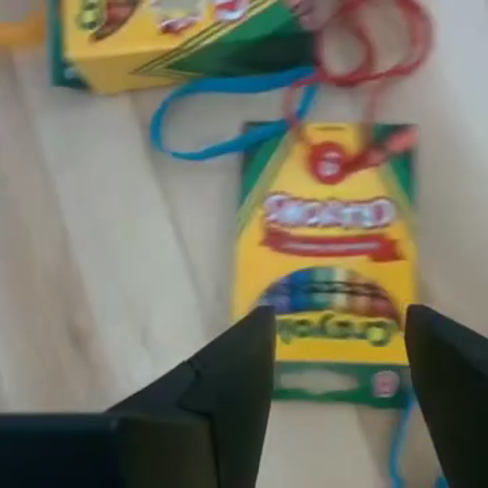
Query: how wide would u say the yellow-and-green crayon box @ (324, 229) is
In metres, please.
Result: 0.072 m
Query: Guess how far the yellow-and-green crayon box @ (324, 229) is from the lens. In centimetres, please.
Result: 17.7 cm
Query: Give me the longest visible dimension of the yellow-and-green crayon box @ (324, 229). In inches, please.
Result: 4.4 in
